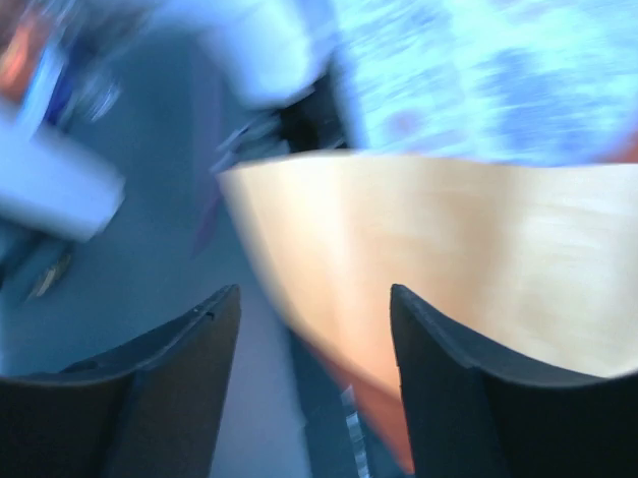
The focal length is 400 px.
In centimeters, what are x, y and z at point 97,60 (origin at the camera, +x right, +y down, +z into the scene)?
(-32.6, -26.2, 58.3)

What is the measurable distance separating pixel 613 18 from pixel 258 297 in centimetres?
52.6

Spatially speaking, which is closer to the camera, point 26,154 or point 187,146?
point 26,154

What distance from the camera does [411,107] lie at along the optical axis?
481 millimetres

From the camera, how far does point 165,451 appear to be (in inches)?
3.30

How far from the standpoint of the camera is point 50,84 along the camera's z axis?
53.3 centimetres

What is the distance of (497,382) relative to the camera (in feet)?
0.22

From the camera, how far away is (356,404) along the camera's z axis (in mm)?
404

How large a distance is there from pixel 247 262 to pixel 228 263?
0.93 inches

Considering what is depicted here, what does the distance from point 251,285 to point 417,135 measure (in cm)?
26.0

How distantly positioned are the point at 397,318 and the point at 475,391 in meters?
0.07

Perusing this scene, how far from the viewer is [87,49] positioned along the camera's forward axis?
58.1 cm

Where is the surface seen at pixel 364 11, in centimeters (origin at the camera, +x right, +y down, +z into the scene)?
(6.1, -30.0, 52.7)

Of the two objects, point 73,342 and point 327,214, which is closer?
point 327,214

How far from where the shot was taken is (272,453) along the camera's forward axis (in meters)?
0.41

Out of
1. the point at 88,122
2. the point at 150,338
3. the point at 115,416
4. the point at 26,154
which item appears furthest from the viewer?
the point at 88,122

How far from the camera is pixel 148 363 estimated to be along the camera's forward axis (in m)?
0.08

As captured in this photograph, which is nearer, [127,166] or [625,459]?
[625,459]

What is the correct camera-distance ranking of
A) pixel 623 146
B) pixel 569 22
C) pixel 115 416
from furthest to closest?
1. pixel 569 22
2. pixel 623 146
3. pixel 115 416

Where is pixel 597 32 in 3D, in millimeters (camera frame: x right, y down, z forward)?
(327, -243, 467)

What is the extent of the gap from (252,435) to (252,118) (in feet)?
1.24

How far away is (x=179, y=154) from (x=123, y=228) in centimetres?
11.9

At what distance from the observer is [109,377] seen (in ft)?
0.21
